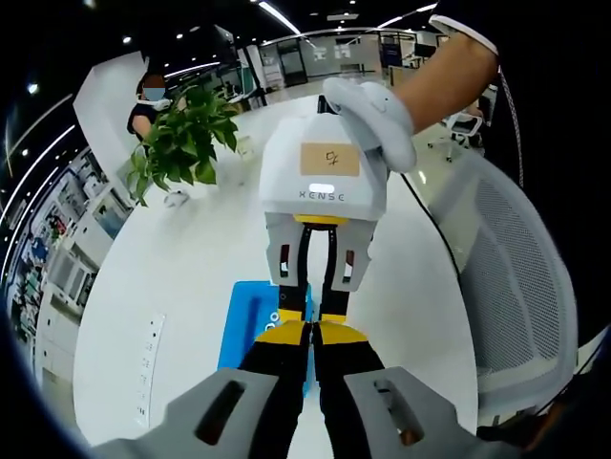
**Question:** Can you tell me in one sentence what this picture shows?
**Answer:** A gloved hand holds a white gripper device over a white table, facing the black fingers of the gripper closest to the camera.

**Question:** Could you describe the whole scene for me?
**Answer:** This is a wide, fisheye view of an indoor workspace with a large white table holding a blue tray, a white strip with markings and a leafy green plant. A gloved hand holds a white device labelled XENSE in the middle, and a mesh-backed chair stands on the right. Someone is partly hidden behind the plant, with office or lab furniture and ceiling lights farther back.

**Question:** Depth of the plant at pixel 182,134 from the viewer?
**Answer:** The plant at pixel 182,134 sits about 375mm away.

**Question:** What's the range from the camera to the spot at pixel 429,279?
**Answer:** About 286mm from the camera.

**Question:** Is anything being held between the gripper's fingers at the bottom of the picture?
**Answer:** Nothing clearly visible

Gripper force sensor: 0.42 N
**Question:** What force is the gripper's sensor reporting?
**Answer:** The gripper force sensor reads 0.42 N.

**Question:** How far back from the lens is the spot at pixel 381,336?
**Answer:** Roughly 249mm.

